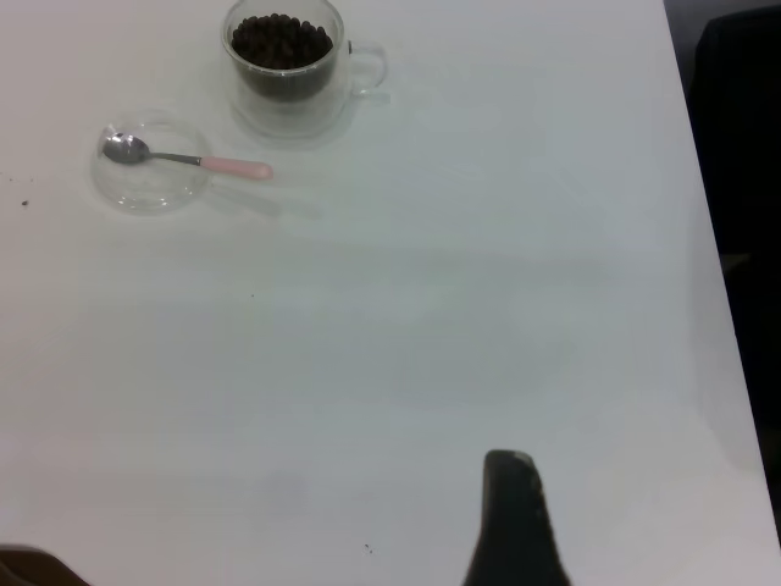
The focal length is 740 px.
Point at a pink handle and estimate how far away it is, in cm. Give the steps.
Location: (248, 170)
Endpoints: (200, 164), (273, 173)
Apparent size = sqrt((273 - 200)**2 + (173 - 164)**2) = 74 px
Actual size ~ 5.5 cm
Depth = focal length * actual size / apparent size = 740 * 5.5 / 74 = 55.0 cm
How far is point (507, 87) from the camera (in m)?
0.617
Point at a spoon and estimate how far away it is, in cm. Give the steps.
Location: (126, 149)
Endpoints: (103, 144), (270, 178)
Apparent size = sqrt((270 - 103)**2 + (178 - 144)**2) = 170 px
Actual size ~ 12.8 cm
Depth = focal length * actual size / apparent size = 740 * 12.8 / 170 = 55.7 cm
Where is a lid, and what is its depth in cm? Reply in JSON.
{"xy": [155, 186], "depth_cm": 55.1}
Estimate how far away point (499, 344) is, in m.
0.508
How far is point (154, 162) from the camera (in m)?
0.561
